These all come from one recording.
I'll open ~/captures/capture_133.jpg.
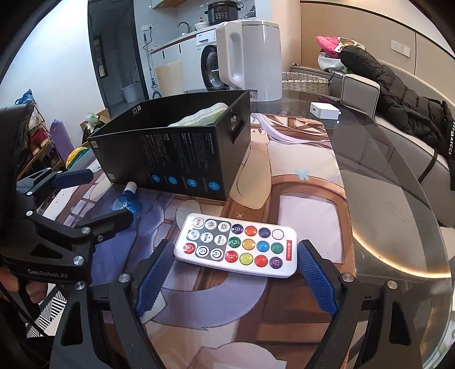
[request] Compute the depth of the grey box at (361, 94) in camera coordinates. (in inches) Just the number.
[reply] 20.8
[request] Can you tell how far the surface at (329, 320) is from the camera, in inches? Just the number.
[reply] 3.2
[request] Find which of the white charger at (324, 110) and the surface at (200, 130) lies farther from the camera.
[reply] white charger at (324, 110)
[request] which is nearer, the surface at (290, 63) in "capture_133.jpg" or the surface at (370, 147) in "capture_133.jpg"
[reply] surface at (370, 147) in "capture_133.jpg"
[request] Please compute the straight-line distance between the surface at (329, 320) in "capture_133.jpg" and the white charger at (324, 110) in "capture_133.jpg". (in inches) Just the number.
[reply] 13.8
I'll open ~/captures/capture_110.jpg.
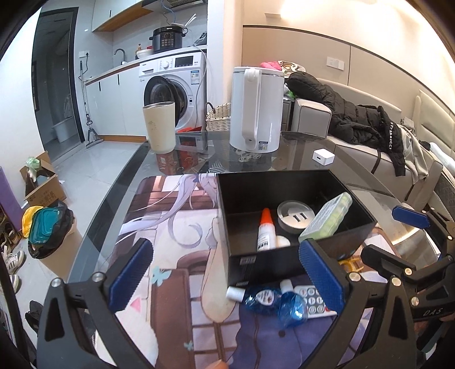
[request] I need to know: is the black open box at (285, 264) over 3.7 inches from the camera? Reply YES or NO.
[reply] YES.
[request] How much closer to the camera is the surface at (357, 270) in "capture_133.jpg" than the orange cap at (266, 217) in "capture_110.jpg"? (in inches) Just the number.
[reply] 5.0
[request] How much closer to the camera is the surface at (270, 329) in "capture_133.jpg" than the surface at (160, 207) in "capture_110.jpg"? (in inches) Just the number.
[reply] 7.2
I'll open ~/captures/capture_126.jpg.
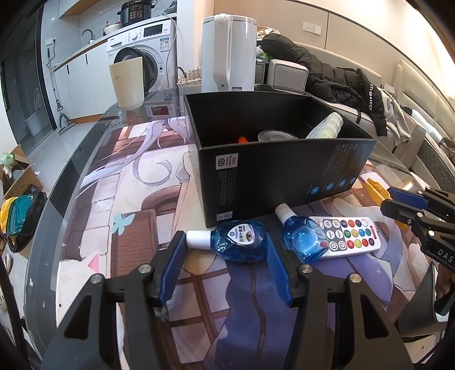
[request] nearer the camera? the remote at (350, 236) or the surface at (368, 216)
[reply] remote at (350, 236)
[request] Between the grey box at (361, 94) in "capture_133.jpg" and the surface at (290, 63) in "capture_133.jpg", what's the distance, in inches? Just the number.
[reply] 30.5
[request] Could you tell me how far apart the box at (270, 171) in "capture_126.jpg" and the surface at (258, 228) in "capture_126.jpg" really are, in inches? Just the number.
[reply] 1.6
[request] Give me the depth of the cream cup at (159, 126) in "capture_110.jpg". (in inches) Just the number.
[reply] 15.1
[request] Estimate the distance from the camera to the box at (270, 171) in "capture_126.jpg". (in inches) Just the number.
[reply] 4.4
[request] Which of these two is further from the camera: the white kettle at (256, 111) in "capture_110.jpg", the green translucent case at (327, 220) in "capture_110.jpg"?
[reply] white kettle
